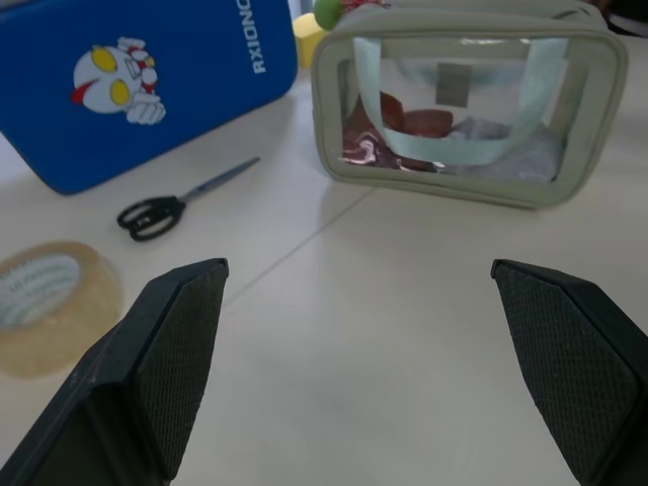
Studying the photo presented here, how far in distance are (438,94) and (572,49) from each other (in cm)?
9.9

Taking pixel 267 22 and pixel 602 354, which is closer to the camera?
pixel 602 354

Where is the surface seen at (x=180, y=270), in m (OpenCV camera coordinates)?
(-0.031, 0.006, 0.086)

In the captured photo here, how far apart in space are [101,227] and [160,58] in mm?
196

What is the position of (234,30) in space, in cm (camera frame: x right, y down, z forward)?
(-10.6, -25.6, 47.5)

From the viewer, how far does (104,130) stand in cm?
43.3

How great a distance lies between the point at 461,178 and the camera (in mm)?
366

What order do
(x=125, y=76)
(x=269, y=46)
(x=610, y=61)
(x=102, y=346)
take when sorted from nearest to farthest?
1. (x=102, y=346)
2. (x=610, y=61)
3. (x=125, y=76)
4. (x=269, y=46)

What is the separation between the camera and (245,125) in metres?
0.529

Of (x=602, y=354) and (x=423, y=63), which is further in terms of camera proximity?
(x=423, y=63)

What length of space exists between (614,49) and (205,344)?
336mm

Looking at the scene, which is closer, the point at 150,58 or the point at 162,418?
the point at 162,418

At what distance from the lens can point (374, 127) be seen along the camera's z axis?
1.219 feet

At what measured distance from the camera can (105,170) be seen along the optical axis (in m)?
0.455

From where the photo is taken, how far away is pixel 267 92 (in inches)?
21.52

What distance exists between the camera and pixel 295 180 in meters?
0.433

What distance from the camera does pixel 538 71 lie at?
11.78 inches

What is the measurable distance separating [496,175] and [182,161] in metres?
0.349

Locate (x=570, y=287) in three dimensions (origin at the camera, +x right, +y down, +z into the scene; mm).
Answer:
(46, 8, 73)

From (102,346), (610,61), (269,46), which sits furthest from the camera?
(269,46)

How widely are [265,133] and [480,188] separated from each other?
276 mm

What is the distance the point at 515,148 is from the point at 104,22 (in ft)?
1.331

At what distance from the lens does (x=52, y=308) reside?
27.7 cm
